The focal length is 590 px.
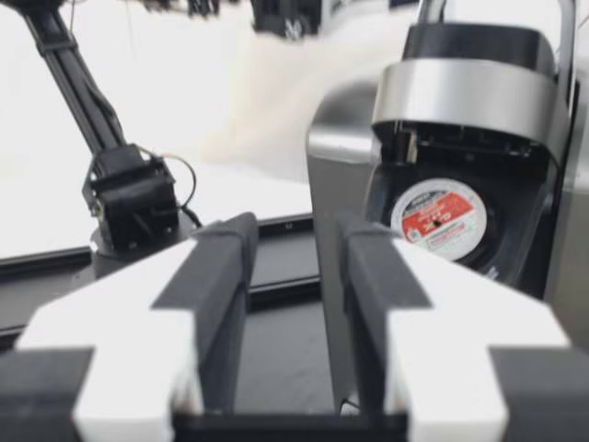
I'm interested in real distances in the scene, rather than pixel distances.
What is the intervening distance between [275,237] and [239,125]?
26.9 cm

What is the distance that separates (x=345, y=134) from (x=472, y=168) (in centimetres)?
10.7

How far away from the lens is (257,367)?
0.630 m

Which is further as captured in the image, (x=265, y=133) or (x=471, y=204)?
(x=265, y=133)

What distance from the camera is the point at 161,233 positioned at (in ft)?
2.253

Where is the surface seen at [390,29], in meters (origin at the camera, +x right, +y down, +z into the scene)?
(0.166, -0.336, 0.979)

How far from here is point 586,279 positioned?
374 millimetres

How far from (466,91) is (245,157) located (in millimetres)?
798

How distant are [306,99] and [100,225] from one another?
48.1 cm

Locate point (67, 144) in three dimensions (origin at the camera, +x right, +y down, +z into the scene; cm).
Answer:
(-37.9, -14.5, 99.4)

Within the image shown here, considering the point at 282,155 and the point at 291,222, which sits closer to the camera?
the point at 291,222

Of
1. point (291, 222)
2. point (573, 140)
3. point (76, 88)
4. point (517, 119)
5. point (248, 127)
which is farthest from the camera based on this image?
point (248, 127)

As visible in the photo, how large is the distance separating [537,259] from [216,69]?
2.443 feet

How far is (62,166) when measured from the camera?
1010mm

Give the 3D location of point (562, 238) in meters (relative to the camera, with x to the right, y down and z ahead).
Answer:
(0.170, 0.005, 0.367)

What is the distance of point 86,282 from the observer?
73.0 cm

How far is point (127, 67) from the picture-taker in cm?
100.8

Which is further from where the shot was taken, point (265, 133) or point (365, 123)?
point (265, 133)

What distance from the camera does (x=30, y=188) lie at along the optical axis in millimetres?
1017

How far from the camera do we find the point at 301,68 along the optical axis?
3.262 feet

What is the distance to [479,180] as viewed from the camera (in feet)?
1.061

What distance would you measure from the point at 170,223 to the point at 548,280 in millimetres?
439

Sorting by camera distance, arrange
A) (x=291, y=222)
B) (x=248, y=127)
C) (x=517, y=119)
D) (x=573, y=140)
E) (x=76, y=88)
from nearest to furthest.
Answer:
(x=517, y=119), (x=573, y=140), (x=76, y=88), (x=291, y=222), (x=248, y=127)
